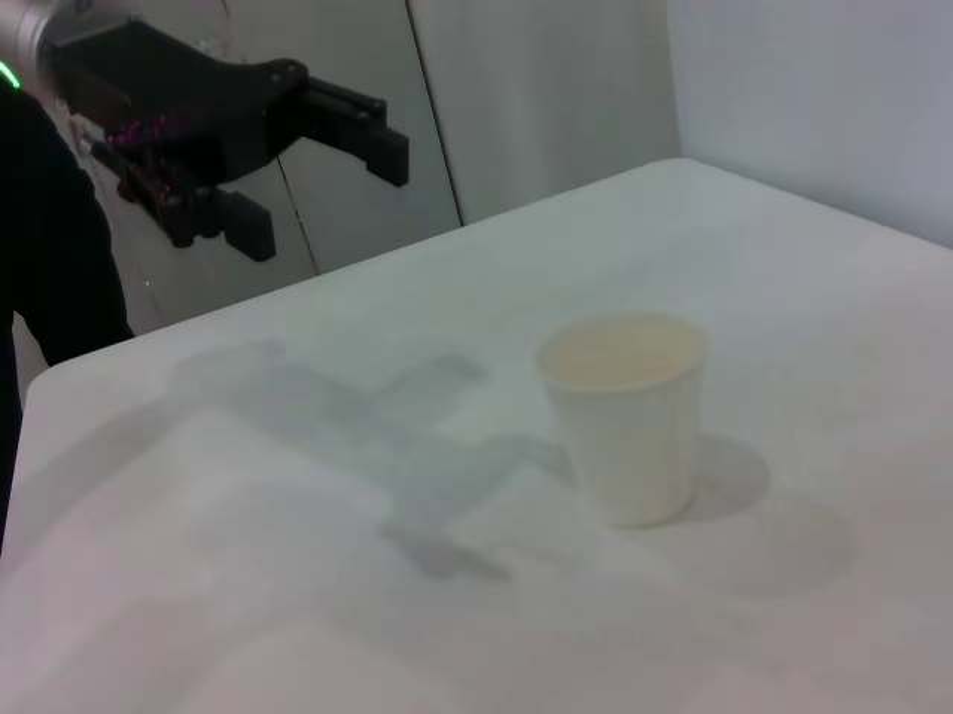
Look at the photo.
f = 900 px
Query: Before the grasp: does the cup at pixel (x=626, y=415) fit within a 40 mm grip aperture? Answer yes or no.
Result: No.
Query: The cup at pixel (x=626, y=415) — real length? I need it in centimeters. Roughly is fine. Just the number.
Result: 10
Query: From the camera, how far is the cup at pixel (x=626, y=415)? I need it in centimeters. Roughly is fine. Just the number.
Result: 37
